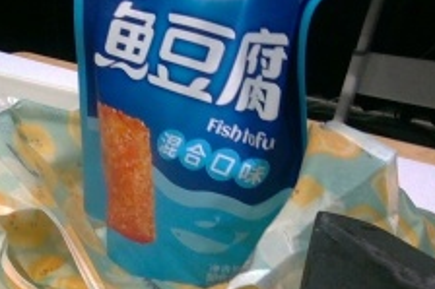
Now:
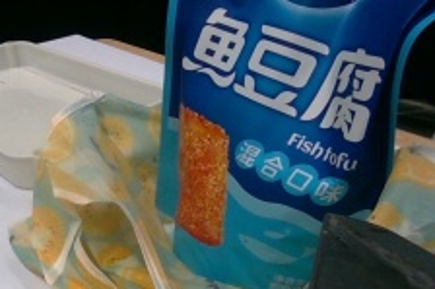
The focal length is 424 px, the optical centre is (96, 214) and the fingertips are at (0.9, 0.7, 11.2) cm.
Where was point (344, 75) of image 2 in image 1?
[252, 56]
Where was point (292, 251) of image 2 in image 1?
[224, 238]
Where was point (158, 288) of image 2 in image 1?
out of view
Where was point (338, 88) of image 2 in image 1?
[248, 69]
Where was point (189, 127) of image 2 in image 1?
[109, 124]
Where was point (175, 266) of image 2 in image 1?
[111, 270]
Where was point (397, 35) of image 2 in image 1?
[295, 11]
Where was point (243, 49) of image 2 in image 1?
[153, 39]
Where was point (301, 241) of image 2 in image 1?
[232, 227]
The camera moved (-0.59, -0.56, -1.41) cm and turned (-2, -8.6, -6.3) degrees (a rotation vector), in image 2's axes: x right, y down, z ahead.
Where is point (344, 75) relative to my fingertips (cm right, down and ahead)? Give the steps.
Same point in image 1: (252, 56)
Lens distortion: small
With the camera's turn undone = (252, 56) rotated by (2, 8.6, 6.3) degrees = (351, 50)
Disparity in y = 50 - 75 = -25 px
Pixels from centre = 50 - 214 = -164 px
Depth = (focal length * move down - pixels from centre * move ahead) / disparity = (424 * (-0.56) - (-164) * (-1.41)) / (-25) = (-237.44 - 231.24) / (-25) = -468.68 / (-25) = 18.7 cm
Right of the camera ≈ 11.1 cm
Down from the camera ≈ -6.2 cm
From the fingertips = (right, down, depth) - fingertips = (11.1, -6.2, 18.7) - (0.9, 0.7, 11.2) = (10.2, -6.9, 7.5) cm
Between the fingers? no
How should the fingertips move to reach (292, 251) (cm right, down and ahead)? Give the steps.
Same point in image 1: (224, 238)
Lens distortion: small
With the camera's turn undone = (224, 238) rotated by (2, 8.6, 6.3) degrees = (294, 242)
Disparity in y = 242 - 251 = -9 px, too small to triangulate
Depth by eye ≈ 22.5 cm
Right of the camera = (x - centre x) * depth / focal length = (292 - 96) * 22.5 / 424 = 10.4 cm
Down from the camera = (y - centre y) * depth / focal length = (251 - 214) * 22.5 / 424 = 2.0 cm
From the fingertips = (right, down, depth) - fingertips = (10.4, 2.0, 22.5) - (0.9, 0.7, 11.2) = (9.5, 1.3, 11.3) cm
Between the fingers? no
